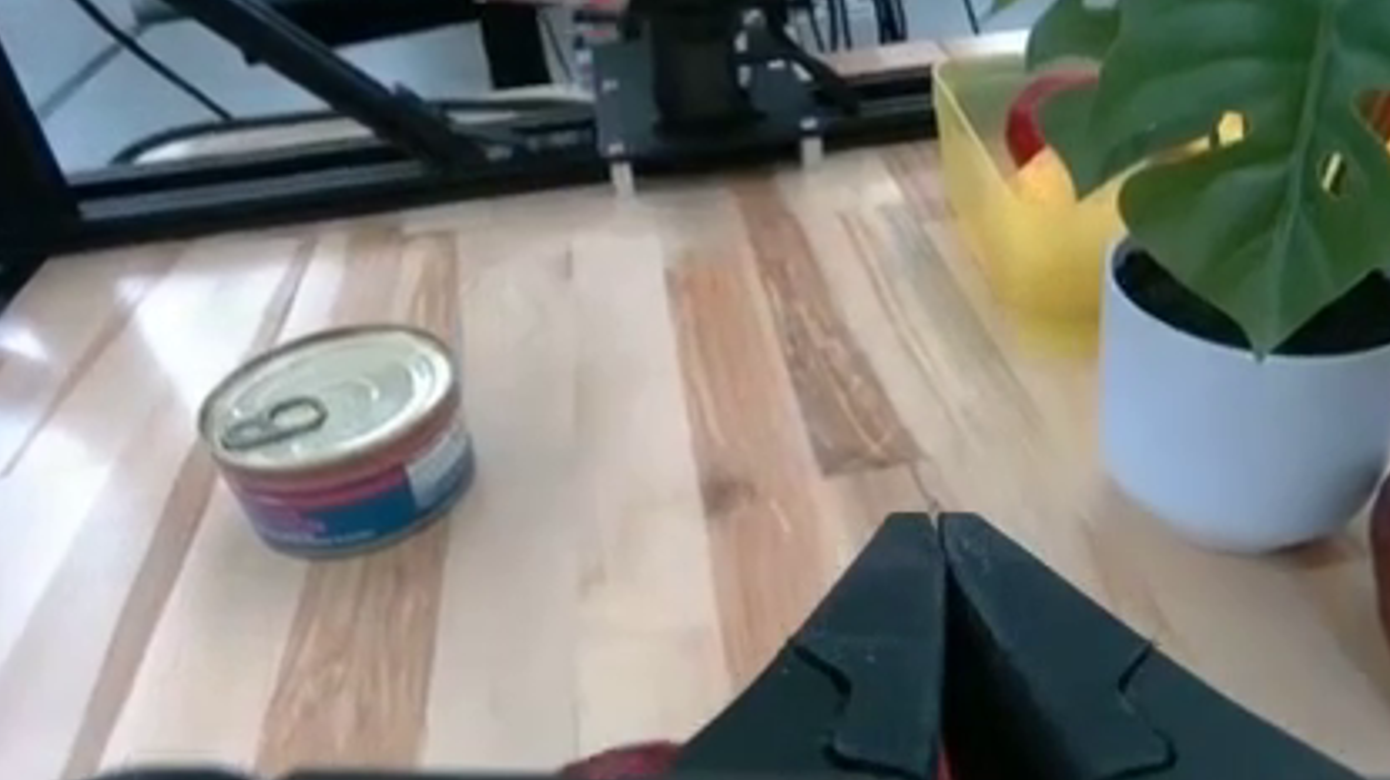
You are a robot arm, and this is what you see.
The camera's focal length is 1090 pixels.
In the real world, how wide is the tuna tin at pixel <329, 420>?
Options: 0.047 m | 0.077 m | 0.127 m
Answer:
0.077 m
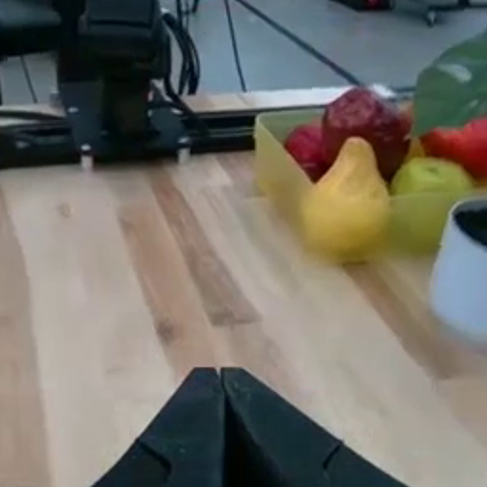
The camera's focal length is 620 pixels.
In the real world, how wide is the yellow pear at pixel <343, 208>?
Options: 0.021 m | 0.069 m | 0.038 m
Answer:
0.069 m
